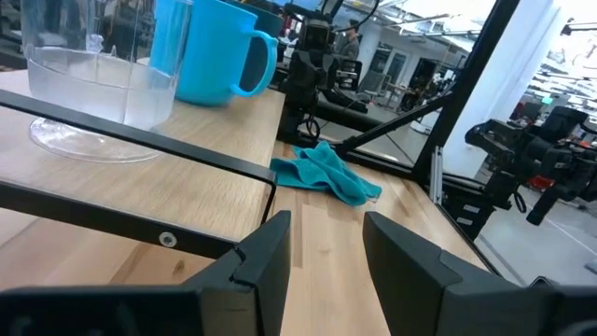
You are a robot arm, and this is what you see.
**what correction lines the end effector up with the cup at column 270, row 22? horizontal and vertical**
Slide 2.0 inches to the left and 4.1 inches up.

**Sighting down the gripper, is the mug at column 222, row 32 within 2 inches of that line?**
nope

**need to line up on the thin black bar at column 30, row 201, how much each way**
Adjust 4.8 inches to the left and 0.1 inches up.

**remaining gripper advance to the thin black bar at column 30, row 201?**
It's 0.6 inches.

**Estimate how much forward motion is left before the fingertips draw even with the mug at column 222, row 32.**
7.8 inches more.

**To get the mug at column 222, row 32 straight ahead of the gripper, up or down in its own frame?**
For pointing at the mug at column 222, row 32, the required vertical shift in gripper coordinates is up.

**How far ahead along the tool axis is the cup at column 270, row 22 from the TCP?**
Around 13.6 inches to go.

